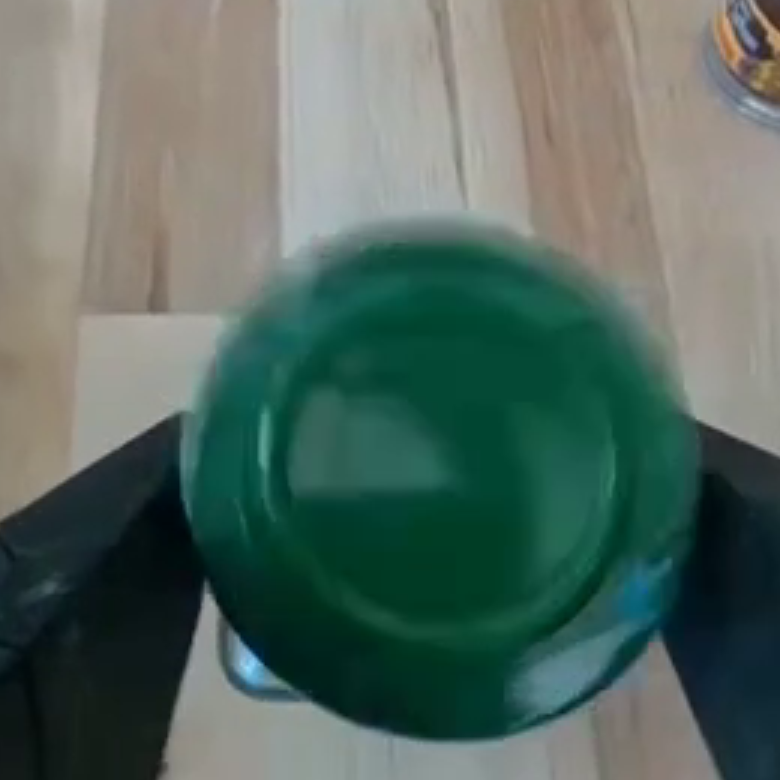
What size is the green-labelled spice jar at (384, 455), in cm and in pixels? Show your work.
True size ≈ 4.3 cm
Opposite edges: (207, 374), (673, 588)
Size in pixels = √((673 − 207)² + (588 − 374)²) = 513 px
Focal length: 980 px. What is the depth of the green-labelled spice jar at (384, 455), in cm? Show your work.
Distance from the camera = focal length × true size ÷ size in pixels = 980 × 4.3 ÷ 513 = 8.2 cm
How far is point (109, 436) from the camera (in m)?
0.200
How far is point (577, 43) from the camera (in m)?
0.248
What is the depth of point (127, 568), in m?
0.074
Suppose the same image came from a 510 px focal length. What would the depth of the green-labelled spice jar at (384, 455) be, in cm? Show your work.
Distance from the camera = focal length × true size ÷ size in pixels = 510 × 4.3 ÷ 513 = 4.3 cm
